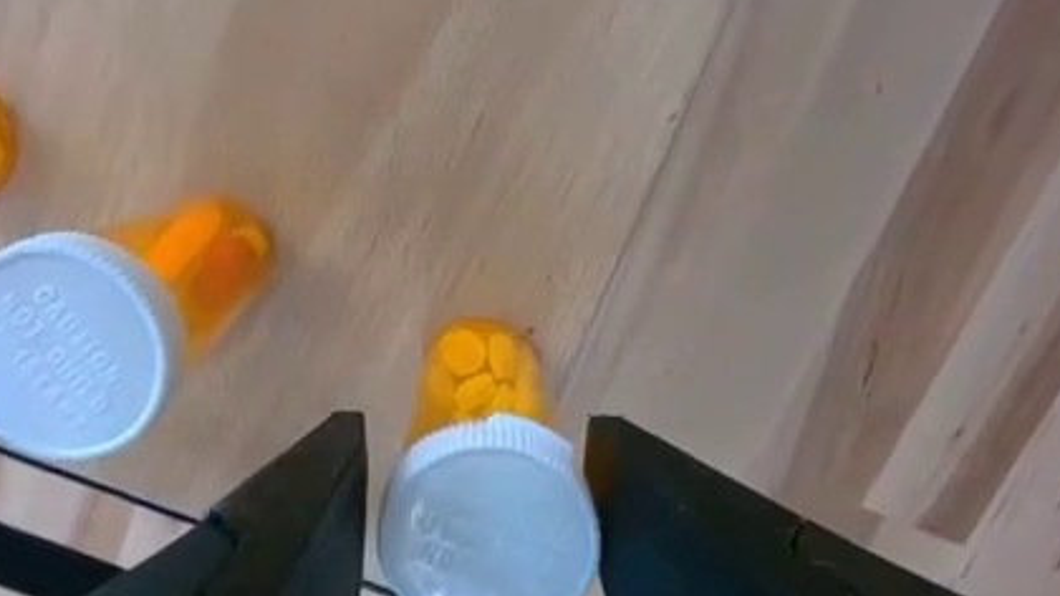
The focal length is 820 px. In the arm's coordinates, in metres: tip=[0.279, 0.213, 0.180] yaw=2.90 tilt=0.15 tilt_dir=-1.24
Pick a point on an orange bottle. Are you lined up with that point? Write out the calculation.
Orange bottle: pixel (485, 501)
Spot straight below the gripper: (492, 455)
Offset right in the picture ≈ -0.001 m
Offset up in the picture ≈ 0.004 m
Picture right, in the arm's axes = (cos(yaw), sin(yaw)) = (cos(2.90), sin(2.90)) = (-0.971, 0.239)
Picture up, in the arm's axes = (-sin(yaw), cos(yaw)) = (-0.239, -0.971)
Move = offset right * picture right + offset up * picture up = -0.001 * (-0.971, 0.239) + 0.004 * (-0.239, -0.971) = (0.000, -0.004) m
New position = tip + move = (0.279, 0.213) + (0.000, -0.004) = (0.279, 0.209) m
Distance to move = sqrt(0.000^2 + (-0.004)^2) = 0.004 m
Lined up (within 0.02 m)? 0.004 < 0.02, so yes
